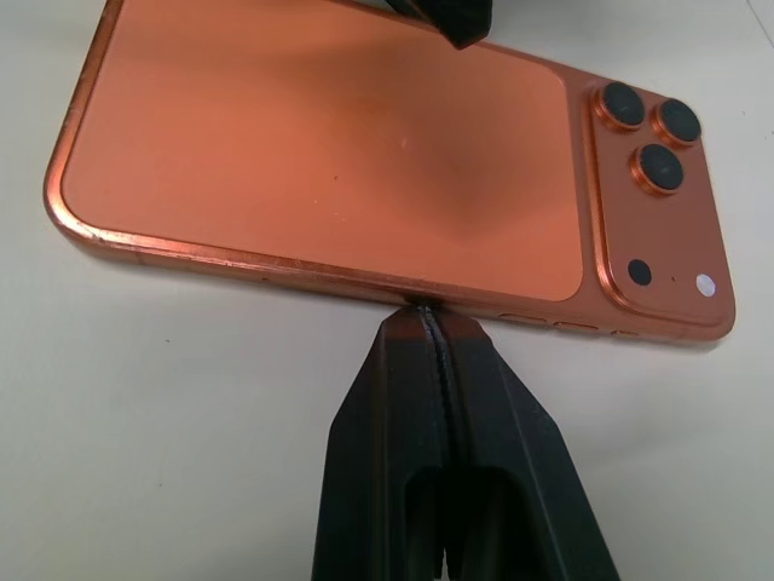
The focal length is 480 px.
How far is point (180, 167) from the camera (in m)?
0.088
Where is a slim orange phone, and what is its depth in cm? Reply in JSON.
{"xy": [305, 144], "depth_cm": 9.6}
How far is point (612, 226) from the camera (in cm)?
11.0
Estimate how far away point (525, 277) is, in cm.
9.8
